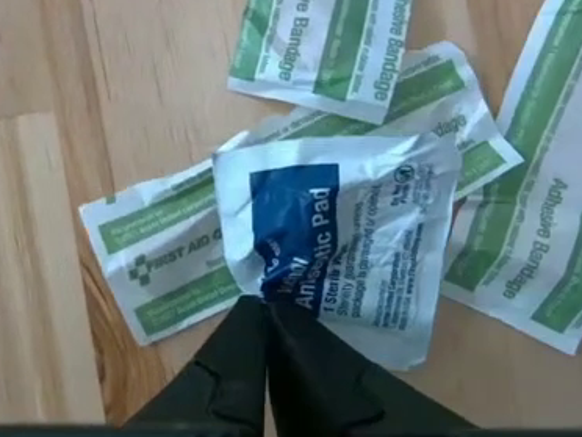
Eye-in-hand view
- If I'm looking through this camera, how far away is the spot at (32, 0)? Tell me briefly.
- Somewhere near 11.6 centimeters.
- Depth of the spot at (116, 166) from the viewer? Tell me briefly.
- It's 12.0 centimeters away.
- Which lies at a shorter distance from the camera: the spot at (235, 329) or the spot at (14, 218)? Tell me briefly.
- The spot at (235, 329), it seems.
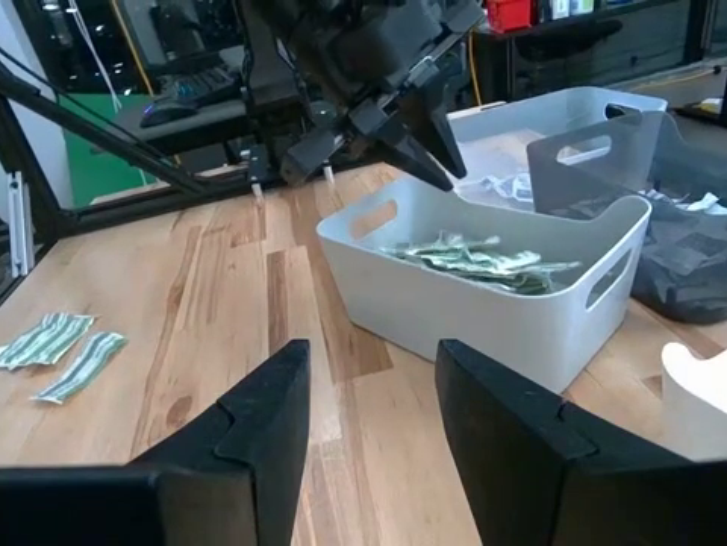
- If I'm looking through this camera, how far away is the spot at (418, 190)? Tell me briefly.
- Somewhere near 44.2 centimeters.
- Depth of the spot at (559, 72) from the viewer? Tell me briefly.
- It's 354.6 centimeters away.
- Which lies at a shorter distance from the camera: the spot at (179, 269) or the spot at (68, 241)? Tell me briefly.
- The spot at (179, 269), it seems.
